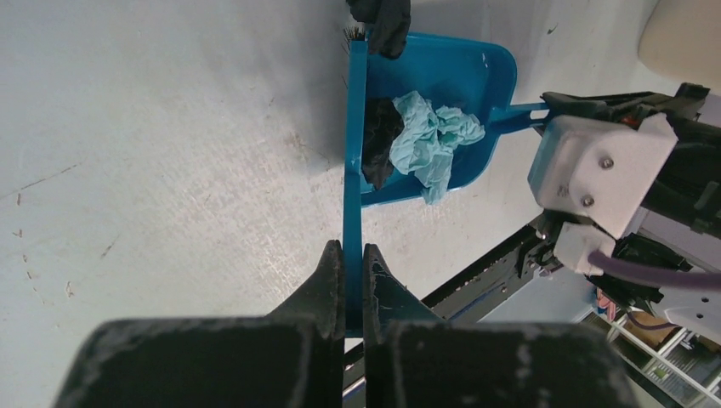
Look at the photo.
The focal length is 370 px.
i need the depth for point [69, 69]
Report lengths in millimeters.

154 mm.

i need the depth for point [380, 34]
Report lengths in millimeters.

187 mm.

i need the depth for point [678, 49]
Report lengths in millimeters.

361 mm.

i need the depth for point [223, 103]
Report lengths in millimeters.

196 mm.

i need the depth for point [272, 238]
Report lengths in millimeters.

263 mm.

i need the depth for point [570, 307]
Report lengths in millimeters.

825 mm.

